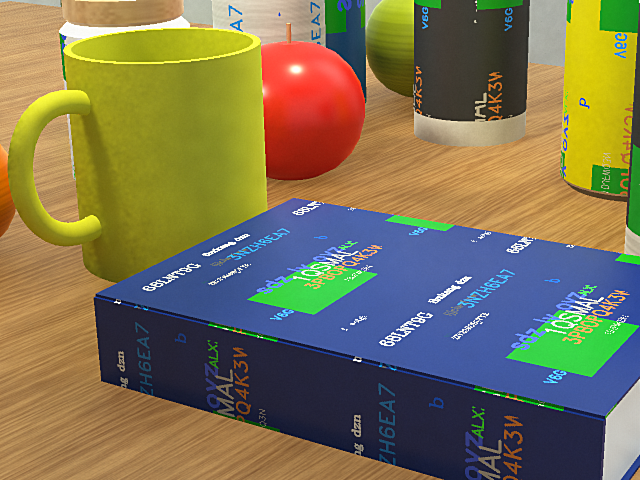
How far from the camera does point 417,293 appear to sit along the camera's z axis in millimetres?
417

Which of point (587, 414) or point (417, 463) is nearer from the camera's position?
point (587, 414)

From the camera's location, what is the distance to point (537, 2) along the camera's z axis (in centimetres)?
352.2

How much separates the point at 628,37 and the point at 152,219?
24.3 centimetres

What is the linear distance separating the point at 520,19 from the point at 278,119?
0.172 metres

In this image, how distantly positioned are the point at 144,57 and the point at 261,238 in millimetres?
135

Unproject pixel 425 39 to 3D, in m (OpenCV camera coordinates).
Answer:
(0.061, -0.116, 0.712)

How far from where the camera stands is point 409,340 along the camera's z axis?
0.381 metres

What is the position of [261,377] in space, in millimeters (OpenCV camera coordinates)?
(-19, 44, 393)

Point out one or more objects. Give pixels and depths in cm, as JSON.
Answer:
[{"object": "mug", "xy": [150, 145], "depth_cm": 49.8}]

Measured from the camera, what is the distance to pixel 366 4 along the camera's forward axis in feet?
11.424

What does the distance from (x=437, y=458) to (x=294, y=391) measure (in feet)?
0.168

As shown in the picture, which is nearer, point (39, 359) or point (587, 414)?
point (587, 414)

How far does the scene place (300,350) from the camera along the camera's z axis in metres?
0.381

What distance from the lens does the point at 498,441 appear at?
1.152 ft

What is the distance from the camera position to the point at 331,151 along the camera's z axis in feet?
2.082

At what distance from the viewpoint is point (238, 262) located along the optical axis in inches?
17.72

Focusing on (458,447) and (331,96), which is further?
(331,96)
